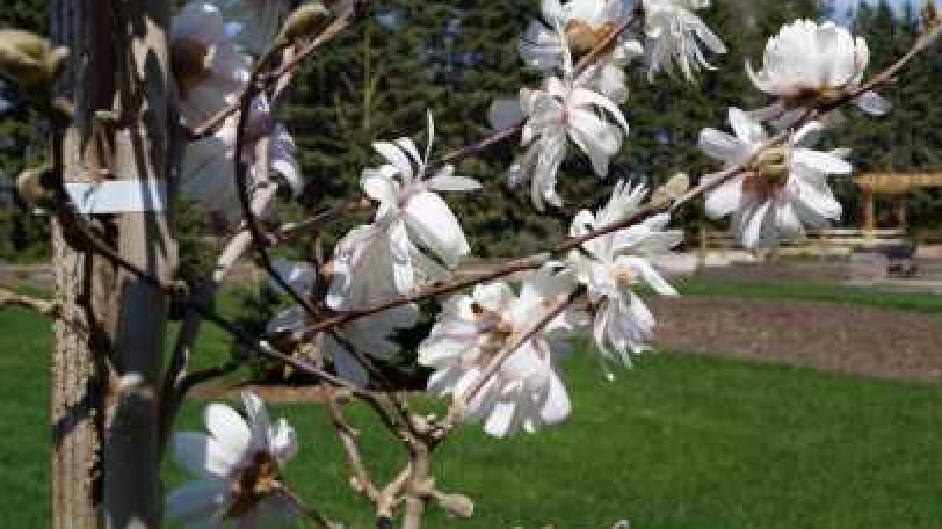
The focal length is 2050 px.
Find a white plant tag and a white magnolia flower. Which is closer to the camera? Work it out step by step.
White plant tag: at (117, 196), depth ≈ 105.0 cm
White magnolia flower: at (622, 270), depth ≈ 116.8 cm
Depths: 105.0 < 116.8
Closer to the camera: white plant tag
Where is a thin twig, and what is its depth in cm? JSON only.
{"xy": [641, 212], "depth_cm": 113.0}
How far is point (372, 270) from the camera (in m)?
1.132
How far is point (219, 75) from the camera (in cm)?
113.5
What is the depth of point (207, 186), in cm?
116.7
